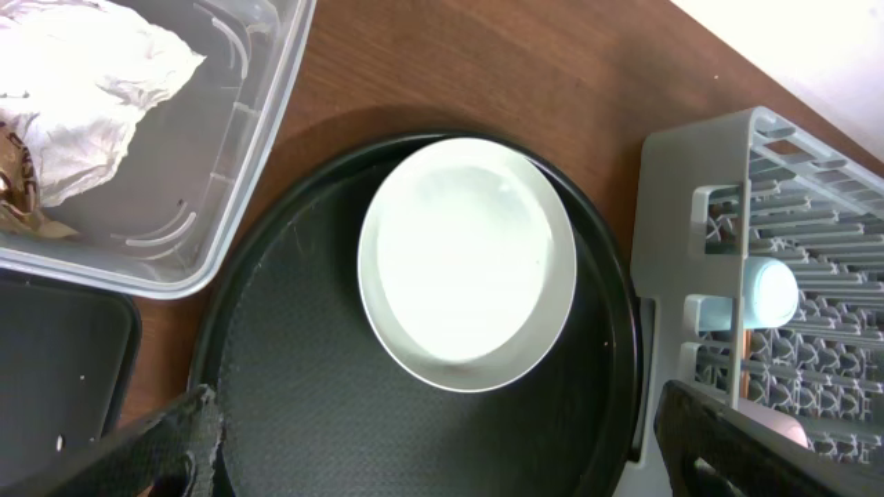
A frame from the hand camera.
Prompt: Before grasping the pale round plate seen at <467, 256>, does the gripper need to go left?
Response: no

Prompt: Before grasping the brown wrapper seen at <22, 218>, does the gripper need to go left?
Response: yes

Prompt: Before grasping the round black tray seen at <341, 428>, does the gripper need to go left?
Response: yes

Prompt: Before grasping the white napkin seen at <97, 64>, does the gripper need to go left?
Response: yes

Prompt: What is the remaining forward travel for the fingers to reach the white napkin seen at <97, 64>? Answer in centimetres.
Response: 17.1 cm

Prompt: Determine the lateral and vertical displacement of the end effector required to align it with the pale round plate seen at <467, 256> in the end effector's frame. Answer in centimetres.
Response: right by 1.9 cm, down by 8.7 cm

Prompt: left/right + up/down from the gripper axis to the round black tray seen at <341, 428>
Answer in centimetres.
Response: left by 6.8 cm, down by 16.8 cm

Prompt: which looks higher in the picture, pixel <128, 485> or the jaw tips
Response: the jaw tips

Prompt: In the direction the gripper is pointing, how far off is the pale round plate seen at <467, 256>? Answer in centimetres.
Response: 24.3 cm

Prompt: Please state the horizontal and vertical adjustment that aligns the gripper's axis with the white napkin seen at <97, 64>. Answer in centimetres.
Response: left by 17.5 cm, up by 5.8 cm

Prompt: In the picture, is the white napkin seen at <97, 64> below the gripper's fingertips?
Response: no

